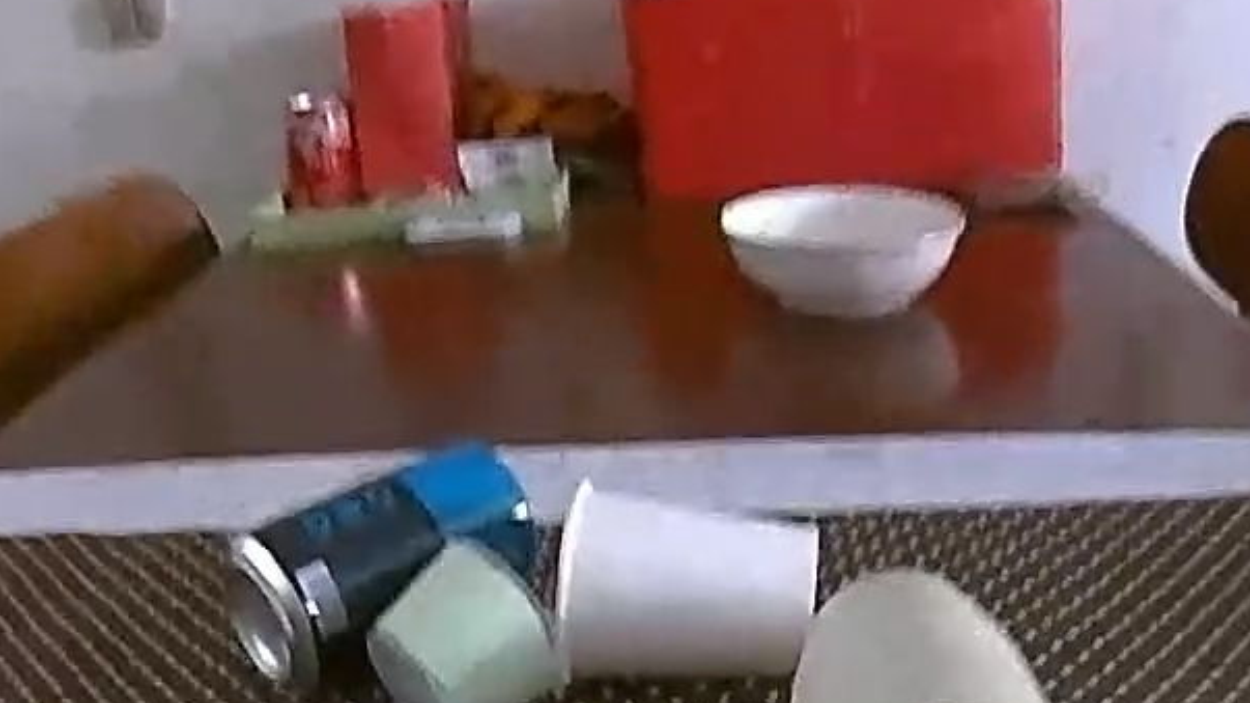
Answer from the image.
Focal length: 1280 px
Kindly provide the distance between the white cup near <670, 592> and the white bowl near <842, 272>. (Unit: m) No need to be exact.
Roughly 0.45 m
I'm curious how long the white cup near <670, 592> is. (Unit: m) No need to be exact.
Roughly 0.09 m
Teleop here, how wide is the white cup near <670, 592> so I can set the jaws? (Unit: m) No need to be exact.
Roughly 0.06 m
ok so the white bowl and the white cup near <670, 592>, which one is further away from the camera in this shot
The white bowl
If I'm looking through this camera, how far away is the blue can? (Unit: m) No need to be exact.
Roughly 0.47 m
